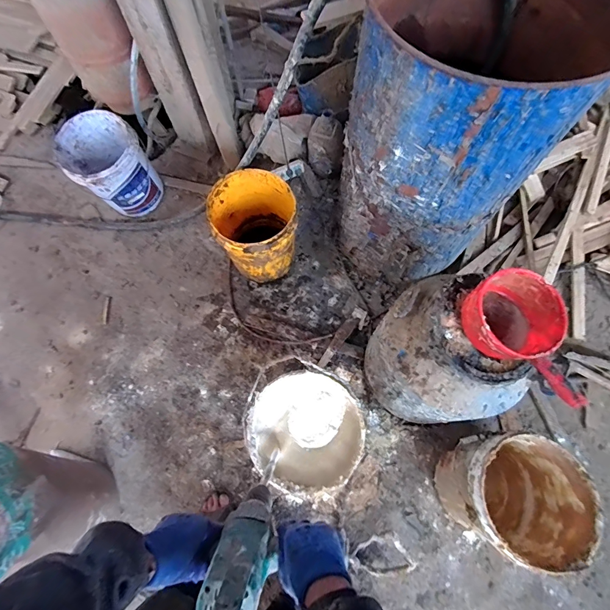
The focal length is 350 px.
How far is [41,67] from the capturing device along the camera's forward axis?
1.68 m

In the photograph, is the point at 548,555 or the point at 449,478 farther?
the point at 449,478

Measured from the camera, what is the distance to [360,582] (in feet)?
3.51

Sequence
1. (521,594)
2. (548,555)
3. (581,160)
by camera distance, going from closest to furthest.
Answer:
(548,555) → (521,594) → (581,160)

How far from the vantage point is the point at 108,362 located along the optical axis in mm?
1326

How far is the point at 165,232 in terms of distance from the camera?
4.921 ft

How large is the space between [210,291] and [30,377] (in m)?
0.73

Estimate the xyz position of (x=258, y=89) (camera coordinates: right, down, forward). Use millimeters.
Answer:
(-225, -1042, 1672)

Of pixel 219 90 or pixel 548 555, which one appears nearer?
pixel 548 555

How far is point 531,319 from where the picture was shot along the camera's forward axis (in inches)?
30.21

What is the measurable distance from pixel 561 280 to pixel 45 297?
2.09 m

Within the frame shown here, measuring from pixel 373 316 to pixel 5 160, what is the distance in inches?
71.73

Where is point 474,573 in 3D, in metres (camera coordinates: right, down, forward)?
(0.521, 0.824, 1.064)

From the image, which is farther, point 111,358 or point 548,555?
point 111,358

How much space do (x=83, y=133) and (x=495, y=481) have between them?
1.96 m

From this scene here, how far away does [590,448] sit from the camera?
1.19 m

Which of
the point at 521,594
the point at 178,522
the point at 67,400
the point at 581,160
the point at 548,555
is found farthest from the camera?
the point at 581,160

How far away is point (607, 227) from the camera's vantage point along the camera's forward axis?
53.99 inches

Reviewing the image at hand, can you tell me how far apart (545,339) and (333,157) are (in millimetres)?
1118

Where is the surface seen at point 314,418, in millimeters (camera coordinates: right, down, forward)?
(26, 310, 949)

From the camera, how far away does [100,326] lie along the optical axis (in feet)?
4.48

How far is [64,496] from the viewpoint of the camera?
0.90 m

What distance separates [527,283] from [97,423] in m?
1.41
